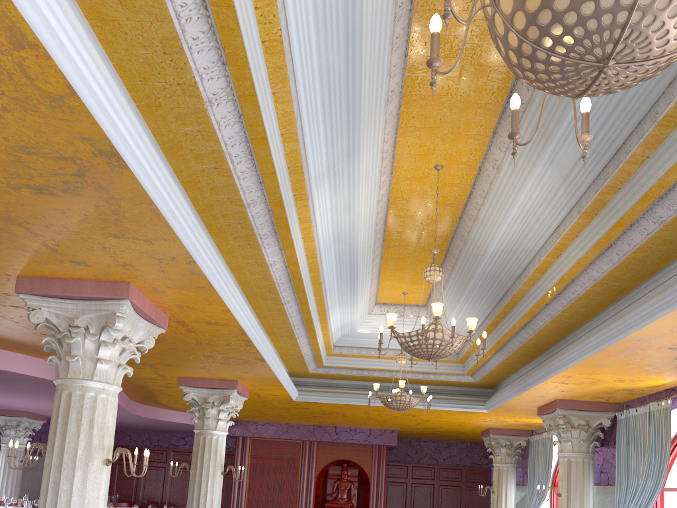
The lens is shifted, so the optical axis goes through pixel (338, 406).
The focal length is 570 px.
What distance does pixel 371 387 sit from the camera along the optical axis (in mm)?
12199

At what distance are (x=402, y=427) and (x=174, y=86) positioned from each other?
12852 mm

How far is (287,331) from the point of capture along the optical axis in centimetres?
852

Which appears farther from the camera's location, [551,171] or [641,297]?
[641,297]

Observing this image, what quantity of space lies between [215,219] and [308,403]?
7245mm

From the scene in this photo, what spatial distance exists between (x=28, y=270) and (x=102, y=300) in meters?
0.64

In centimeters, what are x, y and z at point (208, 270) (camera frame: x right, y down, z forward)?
(-109, -113, 473)

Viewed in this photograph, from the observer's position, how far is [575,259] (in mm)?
5573

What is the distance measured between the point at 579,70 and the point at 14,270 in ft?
15.8

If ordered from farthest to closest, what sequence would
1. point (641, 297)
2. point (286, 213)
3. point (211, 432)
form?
1. point (211, 432)
2. point (641, 297)
3. point (286, 213)

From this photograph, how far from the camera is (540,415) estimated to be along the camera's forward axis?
10.5m

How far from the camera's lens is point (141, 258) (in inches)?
177

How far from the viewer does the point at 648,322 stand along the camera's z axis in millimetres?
5288

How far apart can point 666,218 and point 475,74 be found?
1.92 metres

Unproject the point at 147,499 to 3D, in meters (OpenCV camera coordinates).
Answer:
(-6.27, 3.04, 18.55)

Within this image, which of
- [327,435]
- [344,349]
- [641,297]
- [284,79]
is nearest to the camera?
[284,79]

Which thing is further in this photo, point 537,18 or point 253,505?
point 253,505

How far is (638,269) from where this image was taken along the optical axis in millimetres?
5436

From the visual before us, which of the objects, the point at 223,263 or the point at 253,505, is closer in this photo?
the point at 223,263

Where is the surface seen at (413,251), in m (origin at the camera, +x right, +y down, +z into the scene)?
(1.07, -2.22, 8.09)

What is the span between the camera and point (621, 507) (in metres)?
9.02

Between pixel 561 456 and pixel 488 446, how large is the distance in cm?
517

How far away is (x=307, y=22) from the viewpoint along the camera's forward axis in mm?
3492
